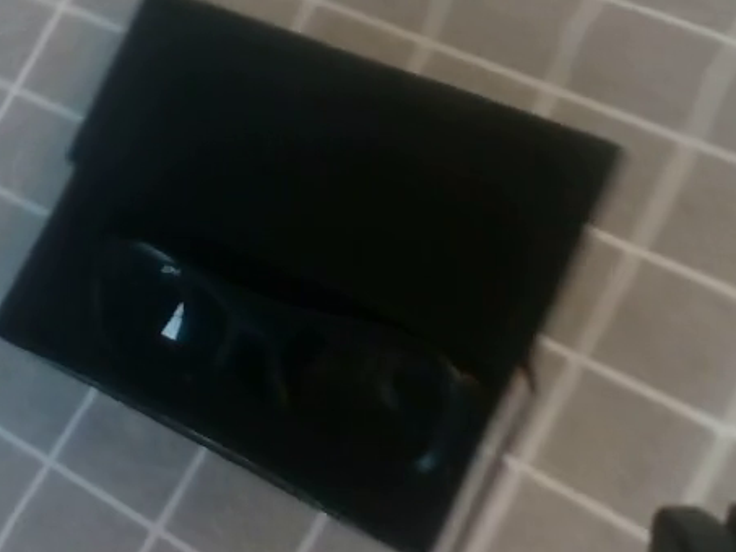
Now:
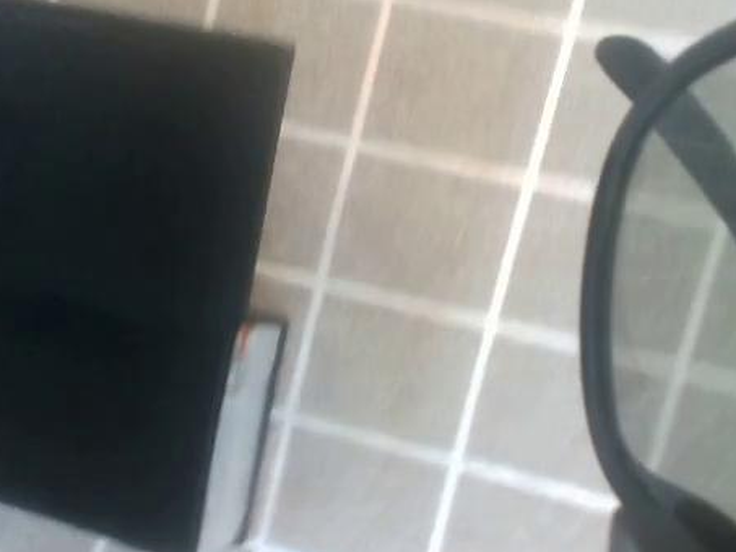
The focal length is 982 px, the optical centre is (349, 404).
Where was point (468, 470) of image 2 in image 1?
out of view
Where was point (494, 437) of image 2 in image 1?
hidden
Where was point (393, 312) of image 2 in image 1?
[642, 401]
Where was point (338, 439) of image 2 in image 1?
[561, 498]
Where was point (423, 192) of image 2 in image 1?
[695, 307]
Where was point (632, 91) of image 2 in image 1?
out of view
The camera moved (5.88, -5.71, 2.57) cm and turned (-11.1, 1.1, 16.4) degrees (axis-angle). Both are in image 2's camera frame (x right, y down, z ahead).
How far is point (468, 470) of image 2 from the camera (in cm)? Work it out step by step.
In image 1: out of view, so can't triangulate
Depth ≈ 26.5 cm
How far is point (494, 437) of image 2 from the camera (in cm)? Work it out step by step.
In image 1: hidden, so can't triangulate
Depth ≈ 26.3 cm
